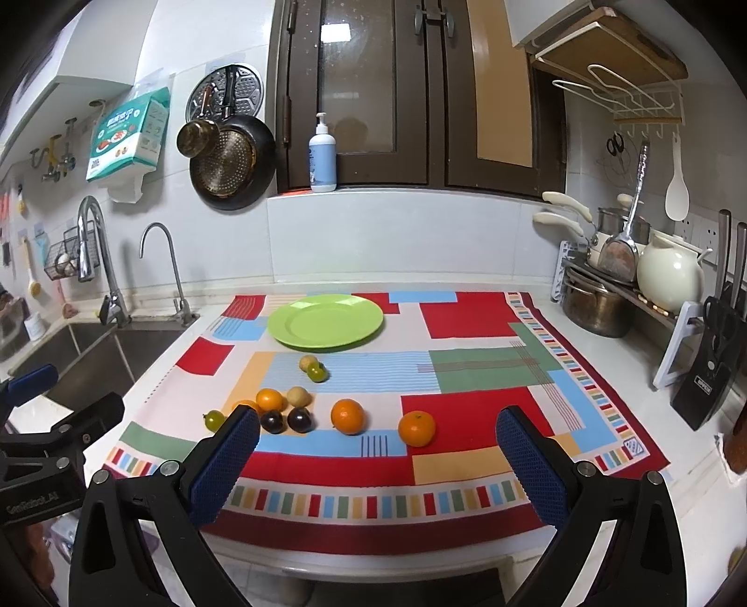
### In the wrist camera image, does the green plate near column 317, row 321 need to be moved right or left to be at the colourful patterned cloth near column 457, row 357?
right

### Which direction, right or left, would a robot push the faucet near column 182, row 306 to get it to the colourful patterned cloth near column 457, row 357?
right

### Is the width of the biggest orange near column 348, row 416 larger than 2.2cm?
yes

